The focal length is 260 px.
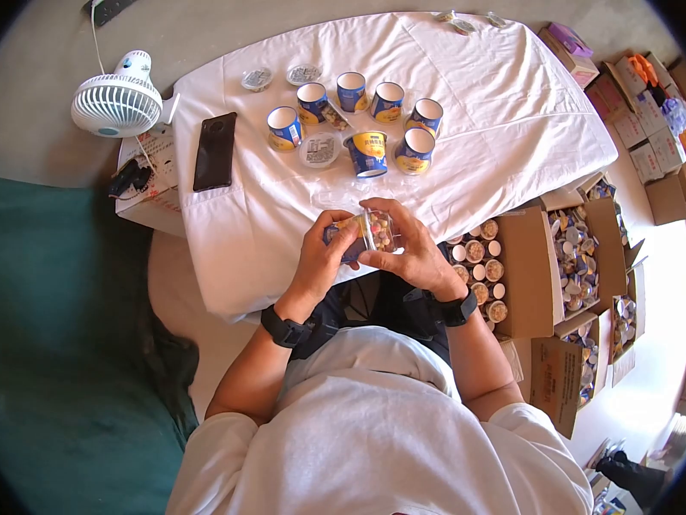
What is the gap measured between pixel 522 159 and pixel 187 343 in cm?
119.2

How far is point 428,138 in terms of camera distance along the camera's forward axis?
1.184ft

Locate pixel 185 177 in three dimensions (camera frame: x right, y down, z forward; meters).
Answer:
(-0.291, -0.148, 0.410)

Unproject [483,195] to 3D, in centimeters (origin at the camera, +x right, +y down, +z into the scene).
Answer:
(24.4, -10.8, 40.4)

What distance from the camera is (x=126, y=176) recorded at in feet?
1.558

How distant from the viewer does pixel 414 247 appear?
0.961ft

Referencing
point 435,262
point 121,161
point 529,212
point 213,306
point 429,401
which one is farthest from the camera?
point 529,212

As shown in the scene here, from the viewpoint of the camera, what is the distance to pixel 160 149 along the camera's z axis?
49.7 cm

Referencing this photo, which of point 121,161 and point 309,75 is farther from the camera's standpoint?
point 121,161

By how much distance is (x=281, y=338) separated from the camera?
296mm

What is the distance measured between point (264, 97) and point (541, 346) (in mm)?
1214

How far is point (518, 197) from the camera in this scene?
1.330 ft

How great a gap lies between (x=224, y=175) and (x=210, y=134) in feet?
0.339

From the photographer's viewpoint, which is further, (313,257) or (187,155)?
(187,155)

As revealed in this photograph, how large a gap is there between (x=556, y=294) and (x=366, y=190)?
81.8cm

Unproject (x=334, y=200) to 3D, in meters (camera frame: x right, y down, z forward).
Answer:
(-0.012, -0.088, 0.400)

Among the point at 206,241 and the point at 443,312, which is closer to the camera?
the point at 443,312

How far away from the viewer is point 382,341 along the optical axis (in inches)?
15.60

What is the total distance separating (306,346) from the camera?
335mm

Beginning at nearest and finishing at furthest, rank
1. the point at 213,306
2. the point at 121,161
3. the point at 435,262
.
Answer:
the point at 435,262, the point at 213,306, the point at 121,161

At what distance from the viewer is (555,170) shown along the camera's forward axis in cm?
41.5

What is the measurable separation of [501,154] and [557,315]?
68.3 centimetres

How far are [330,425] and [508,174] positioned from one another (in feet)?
1.628
